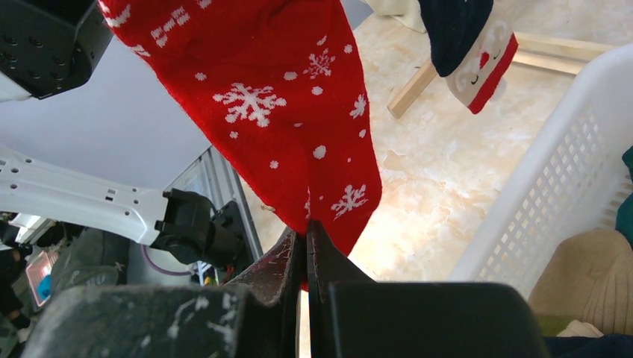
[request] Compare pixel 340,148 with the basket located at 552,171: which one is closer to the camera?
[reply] Pixel 340,148.
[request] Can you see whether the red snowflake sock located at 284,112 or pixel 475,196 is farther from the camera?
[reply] Pixel 475,196.
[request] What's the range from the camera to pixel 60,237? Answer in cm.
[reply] 119.9 centimetres.
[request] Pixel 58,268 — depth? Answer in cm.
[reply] 69.4 centimetres.
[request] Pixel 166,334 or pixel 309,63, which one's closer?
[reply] Pixel 166,334.
